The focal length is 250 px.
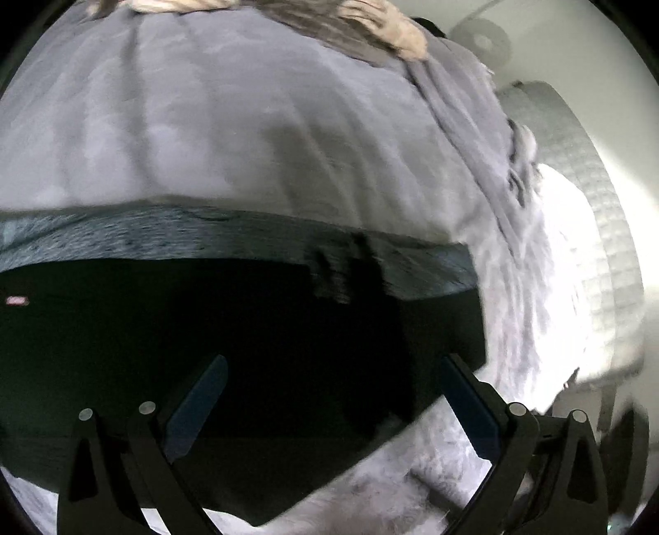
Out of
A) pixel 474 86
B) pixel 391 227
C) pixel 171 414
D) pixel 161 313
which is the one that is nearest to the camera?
pixel 171 414

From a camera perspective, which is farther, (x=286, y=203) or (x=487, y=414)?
(x=286, y=203)

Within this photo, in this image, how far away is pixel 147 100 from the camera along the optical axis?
116 mm

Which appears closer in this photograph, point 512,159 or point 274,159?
point 274,159

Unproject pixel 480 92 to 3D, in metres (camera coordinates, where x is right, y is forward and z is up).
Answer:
(0.344, 0.383, 0.434)

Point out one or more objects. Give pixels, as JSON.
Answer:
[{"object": "bed", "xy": [246, 135]}]

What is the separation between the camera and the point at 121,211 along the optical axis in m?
0.111

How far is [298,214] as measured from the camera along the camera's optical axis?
0.600 ft

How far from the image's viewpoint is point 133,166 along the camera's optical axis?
0.116 meters

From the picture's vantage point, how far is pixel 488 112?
1.299 feet

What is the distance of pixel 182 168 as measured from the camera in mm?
137

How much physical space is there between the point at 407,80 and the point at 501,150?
292 millimetres

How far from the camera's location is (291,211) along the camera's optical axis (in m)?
0.180

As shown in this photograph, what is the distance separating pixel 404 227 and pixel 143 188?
0.746 feet

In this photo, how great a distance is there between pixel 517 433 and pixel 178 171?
211mm

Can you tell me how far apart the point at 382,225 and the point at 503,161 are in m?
0.436

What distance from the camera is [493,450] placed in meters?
0.053

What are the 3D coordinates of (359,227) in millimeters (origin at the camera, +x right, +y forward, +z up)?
(25, 211, 46)
